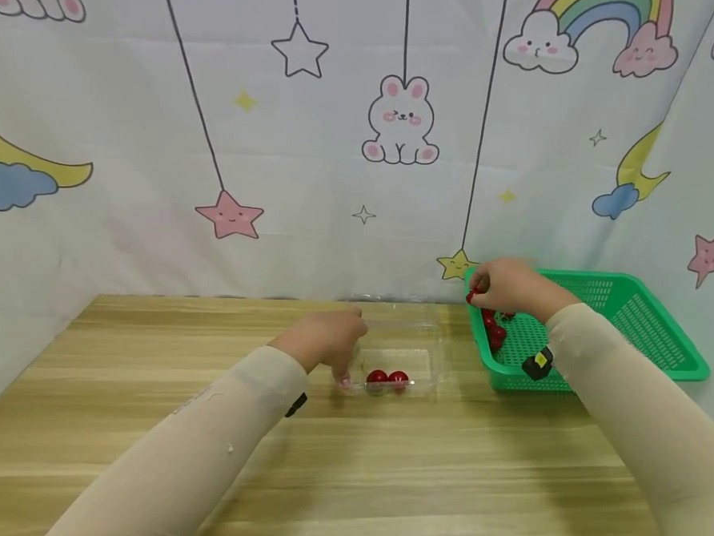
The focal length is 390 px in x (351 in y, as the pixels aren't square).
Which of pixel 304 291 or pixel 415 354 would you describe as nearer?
pixel 415 354

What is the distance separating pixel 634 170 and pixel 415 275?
1.418 feet

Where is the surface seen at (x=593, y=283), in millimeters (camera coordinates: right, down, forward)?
(456, 33, 698)

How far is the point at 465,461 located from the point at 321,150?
53.5 centimetres

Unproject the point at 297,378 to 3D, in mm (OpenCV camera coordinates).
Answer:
(-64, 135, 448)

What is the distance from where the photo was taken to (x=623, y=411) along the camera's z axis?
0.35 meters

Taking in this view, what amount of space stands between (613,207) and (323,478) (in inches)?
25.22

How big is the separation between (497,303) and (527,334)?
23.4 cm

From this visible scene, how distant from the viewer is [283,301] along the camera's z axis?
0.81 metres

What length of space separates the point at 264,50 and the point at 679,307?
2.468 feet

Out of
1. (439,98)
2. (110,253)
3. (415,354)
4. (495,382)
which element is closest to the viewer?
(439,98)

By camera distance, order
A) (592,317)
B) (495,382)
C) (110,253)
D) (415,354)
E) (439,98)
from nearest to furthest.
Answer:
(592,317) < (439,98) < (495,382) < (415,354) < (110,253)

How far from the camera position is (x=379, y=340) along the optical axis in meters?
0.71

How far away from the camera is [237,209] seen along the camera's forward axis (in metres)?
0.68

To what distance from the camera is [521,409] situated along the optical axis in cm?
58.1

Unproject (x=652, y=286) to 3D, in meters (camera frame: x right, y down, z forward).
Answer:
(0.536, 0.037, 0.639)

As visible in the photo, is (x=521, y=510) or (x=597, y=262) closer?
(x=521, y=510)

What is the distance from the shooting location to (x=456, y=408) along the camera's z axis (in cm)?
58.7

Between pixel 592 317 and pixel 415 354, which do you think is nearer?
pixel 592 317

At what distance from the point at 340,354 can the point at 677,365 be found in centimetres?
52.1

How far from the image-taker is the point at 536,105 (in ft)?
1.69

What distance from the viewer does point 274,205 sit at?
2.209 feet

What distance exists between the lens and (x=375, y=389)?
622 millimetres
